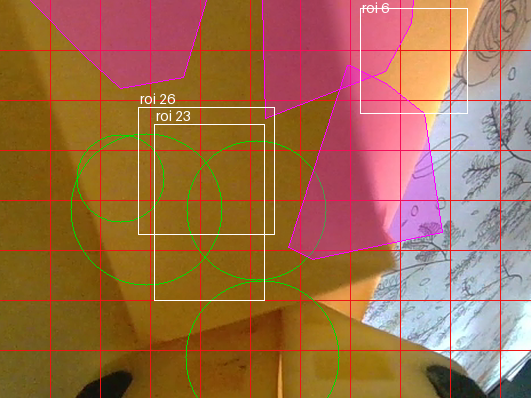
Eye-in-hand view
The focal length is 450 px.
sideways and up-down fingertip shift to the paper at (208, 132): 0in left, then 2in up
